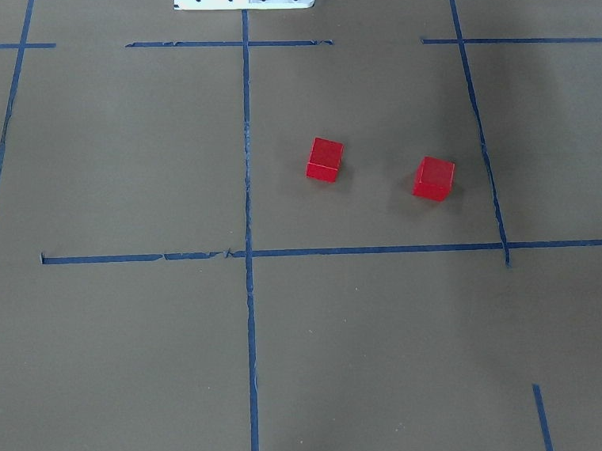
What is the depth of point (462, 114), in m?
0.96
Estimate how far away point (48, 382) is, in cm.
75.1
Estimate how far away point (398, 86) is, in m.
0.97
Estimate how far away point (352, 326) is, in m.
0.80
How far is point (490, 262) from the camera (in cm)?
84.8
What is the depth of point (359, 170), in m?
0.90
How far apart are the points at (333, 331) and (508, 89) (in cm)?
54.1
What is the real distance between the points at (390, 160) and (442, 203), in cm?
11.0
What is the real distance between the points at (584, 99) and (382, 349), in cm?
58.8
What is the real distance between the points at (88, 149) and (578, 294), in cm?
80.3
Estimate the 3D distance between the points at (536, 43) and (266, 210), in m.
0.61
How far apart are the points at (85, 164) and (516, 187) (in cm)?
70.6
